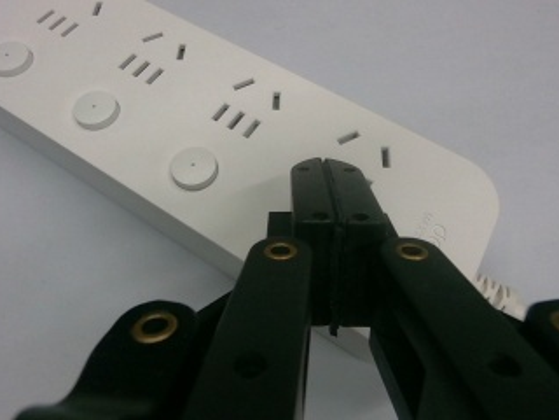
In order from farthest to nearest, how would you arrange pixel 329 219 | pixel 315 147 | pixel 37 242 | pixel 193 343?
pixel 37 242, pixel 315 147, pixel 329 219, pixel 193 343

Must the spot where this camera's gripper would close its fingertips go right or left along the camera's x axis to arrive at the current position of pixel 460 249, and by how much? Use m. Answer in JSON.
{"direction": "right", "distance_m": 0.039}

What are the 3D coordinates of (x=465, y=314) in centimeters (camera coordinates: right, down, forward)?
(3.0, 1.7, 5.9)

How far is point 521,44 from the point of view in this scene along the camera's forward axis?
186 millimetres

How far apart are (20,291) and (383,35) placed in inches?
7.65

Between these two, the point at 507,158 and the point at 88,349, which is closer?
the point at 88,349

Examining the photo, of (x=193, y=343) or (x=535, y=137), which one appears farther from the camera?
(x=535, y=137)

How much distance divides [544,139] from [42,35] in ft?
0.696

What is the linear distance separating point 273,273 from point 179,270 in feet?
0.263

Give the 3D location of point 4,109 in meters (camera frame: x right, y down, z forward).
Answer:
(-0.096, -0.035, 0.135)

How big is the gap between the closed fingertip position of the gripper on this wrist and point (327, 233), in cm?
3.0

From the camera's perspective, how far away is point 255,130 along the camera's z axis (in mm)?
130

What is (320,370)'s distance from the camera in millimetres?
125

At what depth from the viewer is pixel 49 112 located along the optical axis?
0.134 meters

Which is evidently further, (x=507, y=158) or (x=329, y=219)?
(x=507, y=158)

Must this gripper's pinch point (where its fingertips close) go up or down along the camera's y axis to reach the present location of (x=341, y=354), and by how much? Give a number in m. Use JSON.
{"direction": "down", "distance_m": 0.047}

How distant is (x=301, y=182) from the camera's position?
9.6 centimetres

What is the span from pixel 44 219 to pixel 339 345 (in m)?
0.122

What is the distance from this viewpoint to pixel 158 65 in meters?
0.142

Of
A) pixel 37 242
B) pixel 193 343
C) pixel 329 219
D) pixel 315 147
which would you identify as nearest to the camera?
pixel 193 343

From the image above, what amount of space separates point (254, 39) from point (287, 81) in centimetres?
6.6

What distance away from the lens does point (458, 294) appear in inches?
2.51

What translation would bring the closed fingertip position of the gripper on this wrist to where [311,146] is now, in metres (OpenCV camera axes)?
(-0.004, -0.023, 0.016)

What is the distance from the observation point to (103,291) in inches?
5.45

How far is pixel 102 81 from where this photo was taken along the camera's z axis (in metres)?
0.139

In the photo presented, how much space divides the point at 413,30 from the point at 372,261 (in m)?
0.159

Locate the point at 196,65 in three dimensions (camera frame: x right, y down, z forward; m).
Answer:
(-0.031, -0.054, 0.142)
